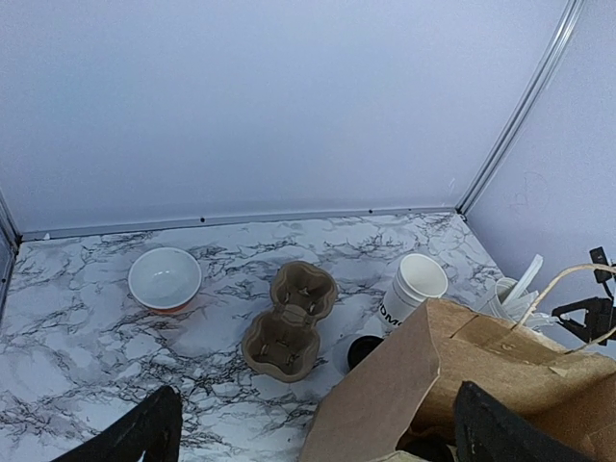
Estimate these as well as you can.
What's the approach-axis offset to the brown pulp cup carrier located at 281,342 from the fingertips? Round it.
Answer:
12 in from the fingertips.
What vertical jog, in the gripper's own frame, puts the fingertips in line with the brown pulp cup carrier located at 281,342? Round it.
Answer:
Move 10 in down.
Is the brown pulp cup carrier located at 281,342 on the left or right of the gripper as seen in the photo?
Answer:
Left!
